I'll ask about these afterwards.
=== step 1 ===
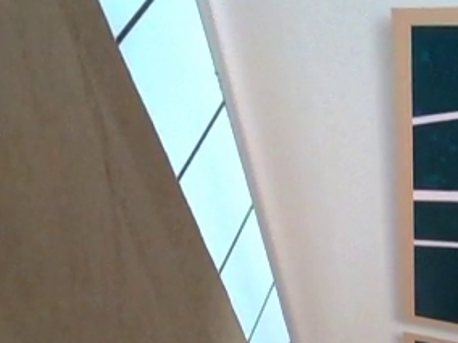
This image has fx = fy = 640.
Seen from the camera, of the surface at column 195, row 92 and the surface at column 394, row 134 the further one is the surface at column 394, row 134.
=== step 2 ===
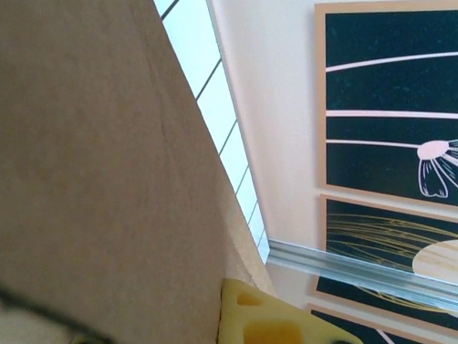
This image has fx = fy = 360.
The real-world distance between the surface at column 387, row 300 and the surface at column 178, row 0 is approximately 28.0 inches.
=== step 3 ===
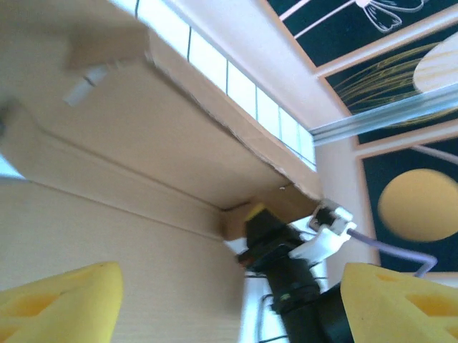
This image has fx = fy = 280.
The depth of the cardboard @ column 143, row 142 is 10.7 inches.
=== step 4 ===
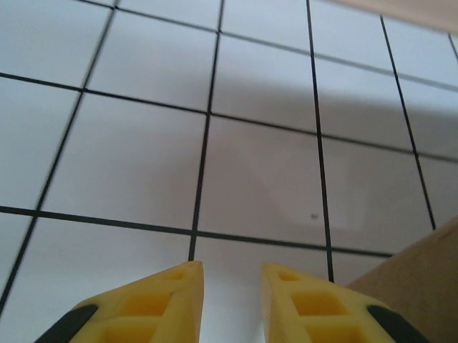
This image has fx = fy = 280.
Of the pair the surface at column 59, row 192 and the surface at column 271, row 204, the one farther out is the surface at column 271, row 204.
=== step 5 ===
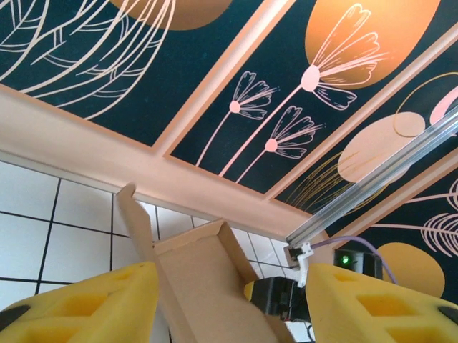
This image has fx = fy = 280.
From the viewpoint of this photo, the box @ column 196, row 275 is 20.8 inches away.
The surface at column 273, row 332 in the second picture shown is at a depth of 2.9 inches.
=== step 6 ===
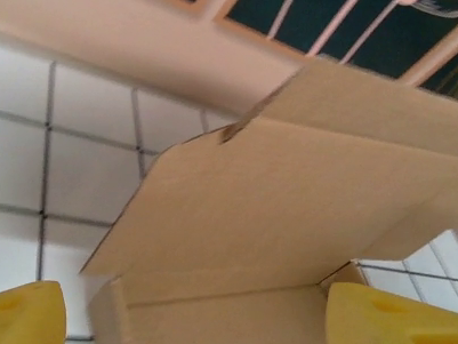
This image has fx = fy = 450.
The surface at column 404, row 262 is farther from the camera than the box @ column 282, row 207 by 13.1 inches.
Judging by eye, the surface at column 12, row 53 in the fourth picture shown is 8.6 inches from the camera.
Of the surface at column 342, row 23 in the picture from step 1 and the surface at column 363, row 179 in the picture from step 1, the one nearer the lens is the surface at column 342, row 23 in the picture from step 1.
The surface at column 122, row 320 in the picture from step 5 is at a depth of 2.6 inches.
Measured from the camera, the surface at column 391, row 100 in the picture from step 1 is 17.1 inches away.
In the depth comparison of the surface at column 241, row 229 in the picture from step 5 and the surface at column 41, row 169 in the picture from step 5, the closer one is the surface at column 41, row 169 in the picture from step 5.
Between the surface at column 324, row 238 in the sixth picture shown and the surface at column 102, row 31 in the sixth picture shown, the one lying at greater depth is the surface at column 102, row 31 in the sixth picture shown.
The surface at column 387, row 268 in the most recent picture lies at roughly 24.6 inches from the camera.
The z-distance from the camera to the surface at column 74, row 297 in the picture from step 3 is 2.7 inches.
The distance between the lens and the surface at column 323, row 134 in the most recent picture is 10.4 inches.
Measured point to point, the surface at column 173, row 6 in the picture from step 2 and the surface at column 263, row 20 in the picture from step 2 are 5.1 inches apart.
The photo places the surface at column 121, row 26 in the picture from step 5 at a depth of 16.1 inches.
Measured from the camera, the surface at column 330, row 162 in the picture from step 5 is 30.1 inches away.
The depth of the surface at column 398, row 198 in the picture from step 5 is 31.5 inches.
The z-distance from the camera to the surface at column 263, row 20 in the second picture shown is 16.2 inches.
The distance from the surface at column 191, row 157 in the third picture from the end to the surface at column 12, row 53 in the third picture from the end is 6.4 inches.
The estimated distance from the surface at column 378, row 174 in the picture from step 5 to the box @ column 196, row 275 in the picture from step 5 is 24.5 inches.
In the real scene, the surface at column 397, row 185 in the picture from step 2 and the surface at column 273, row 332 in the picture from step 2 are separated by 21.5 inches, point to point.
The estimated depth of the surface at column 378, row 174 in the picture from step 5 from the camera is 33.0 inches.
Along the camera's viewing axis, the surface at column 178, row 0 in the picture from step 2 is 12.8 inches out.
